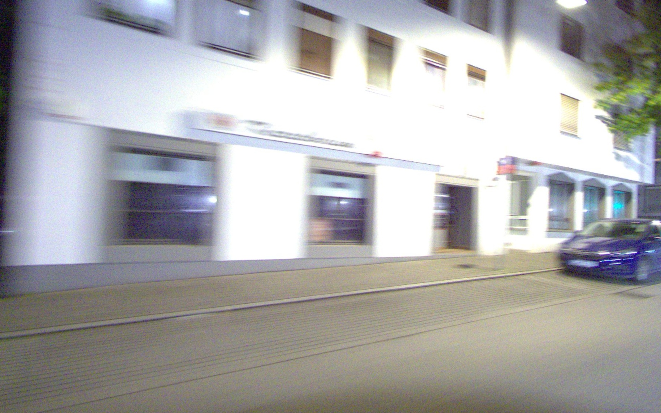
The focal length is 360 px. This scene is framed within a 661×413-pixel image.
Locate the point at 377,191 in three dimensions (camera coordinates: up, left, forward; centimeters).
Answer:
(39, -125, 942)

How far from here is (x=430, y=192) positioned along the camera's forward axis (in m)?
10.4

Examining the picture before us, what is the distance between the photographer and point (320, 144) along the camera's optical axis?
8565mm

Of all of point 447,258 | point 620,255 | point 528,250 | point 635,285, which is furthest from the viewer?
point 528,250

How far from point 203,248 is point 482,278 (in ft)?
20.1

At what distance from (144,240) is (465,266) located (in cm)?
735

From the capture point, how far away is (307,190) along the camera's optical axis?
8.43 m

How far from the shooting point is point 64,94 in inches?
245

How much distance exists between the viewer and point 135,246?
676 cm

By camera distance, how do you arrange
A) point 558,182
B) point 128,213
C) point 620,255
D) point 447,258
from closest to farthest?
1. point 128,213
2. point 620,255
3. point 447,258
4. point 558,182

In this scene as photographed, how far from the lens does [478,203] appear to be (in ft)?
37.4

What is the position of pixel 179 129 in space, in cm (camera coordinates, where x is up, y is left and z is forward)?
(148, 299, 712)

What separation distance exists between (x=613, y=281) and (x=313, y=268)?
6.77 meters

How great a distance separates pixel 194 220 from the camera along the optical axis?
7.52m

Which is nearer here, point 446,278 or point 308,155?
point 446,278

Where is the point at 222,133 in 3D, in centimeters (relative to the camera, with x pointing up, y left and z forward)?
(148, 227, 754)

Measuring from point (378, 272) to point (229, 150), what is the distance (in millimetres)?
4123

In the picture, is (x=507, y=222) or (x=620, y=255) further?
(x=507, y=222)

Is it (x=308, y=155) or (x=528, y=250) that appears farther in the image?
(x=528, y=250)

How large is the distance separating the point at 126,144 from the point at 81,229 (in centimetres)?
166

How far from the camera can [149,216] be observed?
713cm

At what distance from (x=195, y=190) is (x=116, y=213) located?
1491 millimetres

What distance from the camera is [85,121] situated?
20.9 ft
